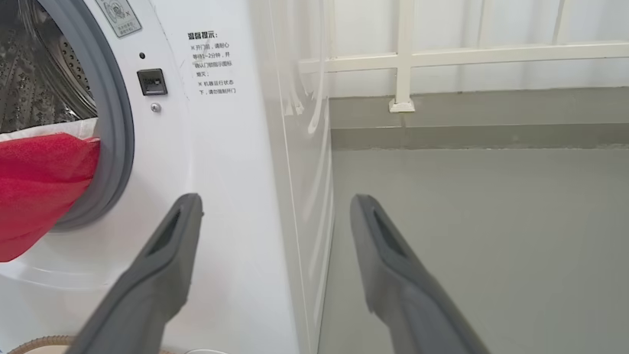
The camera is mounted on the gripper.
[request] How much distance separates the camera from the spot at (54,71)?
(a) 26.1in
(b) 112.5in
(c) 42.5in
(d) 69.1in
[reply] a
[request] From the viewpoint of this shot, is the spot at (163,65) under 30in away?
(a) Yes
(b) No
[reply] a
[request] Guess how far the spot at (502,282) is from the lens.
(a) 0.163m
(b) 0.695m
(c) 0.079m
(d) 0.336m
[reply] b
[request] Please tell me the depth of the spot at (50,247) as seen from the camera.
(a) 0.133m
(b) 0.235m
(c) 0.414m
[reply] c
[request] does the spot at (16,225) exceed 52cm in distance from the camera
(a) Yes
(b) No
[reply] b
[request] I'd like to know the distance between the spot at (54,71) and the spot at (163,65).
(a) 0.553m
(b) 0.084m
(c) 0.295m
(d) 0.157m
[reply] a
